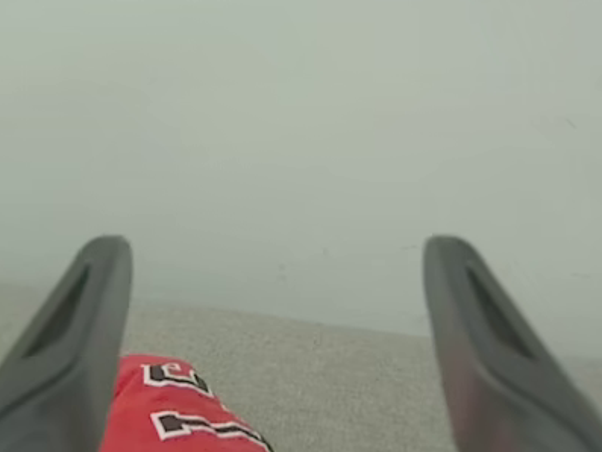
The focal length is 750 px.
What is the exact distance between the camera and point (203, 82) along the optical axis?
610 millimetres

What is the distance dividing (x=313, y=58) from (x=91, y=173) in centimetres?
22.7

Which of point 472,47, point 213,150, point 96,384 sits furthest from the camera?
point 213,150

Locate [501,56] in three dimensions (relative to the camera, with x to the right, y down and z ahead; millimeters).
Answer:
(150, -128, 564)

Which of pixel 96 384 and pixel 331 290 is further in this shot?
pixel 331 290

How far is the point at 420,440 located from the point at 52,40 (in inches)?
18.14

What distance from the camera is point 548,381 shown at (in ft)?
0.263

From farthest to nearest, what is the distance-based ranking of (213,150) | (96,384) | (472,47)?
(213,150) → (472,47) → (96,384)

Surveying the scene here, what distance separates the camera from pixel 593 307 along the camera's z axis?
62.1cm

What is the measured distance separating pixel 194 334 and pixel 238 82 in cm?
24.5

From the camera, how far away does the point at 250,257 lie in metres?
0.660

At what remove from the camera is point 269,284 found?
0.667 metres

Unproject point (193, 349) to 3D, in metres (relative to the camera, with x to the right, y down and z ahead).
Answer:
(-0.062, 0.070, 0.421)

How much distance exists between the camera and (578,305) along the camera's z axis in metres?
0.624

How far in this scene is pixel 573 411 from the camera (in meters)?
0.077

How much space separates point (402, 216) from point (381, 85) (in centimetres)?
11.0

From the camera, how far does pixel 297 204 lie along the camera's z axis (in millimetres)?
635

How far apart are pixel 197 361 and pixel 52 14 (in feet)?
1.180

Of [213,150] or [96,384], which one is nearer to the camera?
[96,384]

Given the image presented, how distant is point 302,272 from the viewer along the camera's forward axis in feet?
2.155

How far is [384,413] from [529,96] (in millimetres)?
307

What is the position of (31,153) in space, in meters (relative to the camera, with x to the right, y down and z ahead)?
(-0.246, -0.066, 0.662)
